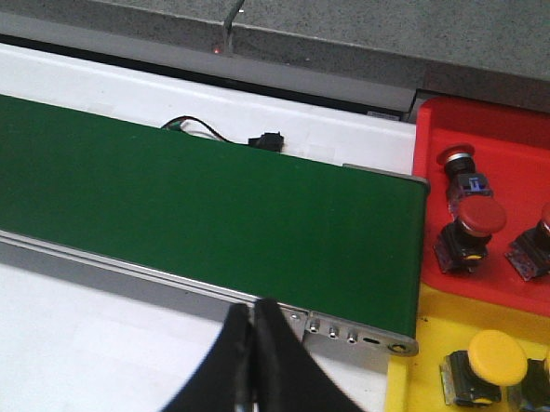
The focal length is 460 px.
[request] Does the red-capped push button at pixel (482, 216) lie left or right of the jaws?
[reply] right
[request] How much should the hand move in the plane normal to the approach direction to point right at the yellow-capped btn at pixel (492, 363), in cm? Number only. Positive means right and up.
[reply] 15.8, -13.1
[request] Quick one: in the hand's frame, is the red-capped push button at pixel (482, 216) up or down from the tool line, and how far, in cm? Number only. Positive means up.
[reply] -6.5
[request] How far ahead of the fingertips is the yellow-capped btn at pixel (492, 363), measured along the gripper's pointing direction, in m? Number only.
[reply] 0.156
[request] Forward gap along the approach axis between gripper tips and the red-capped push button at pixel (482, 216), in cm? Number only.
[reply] 25.8
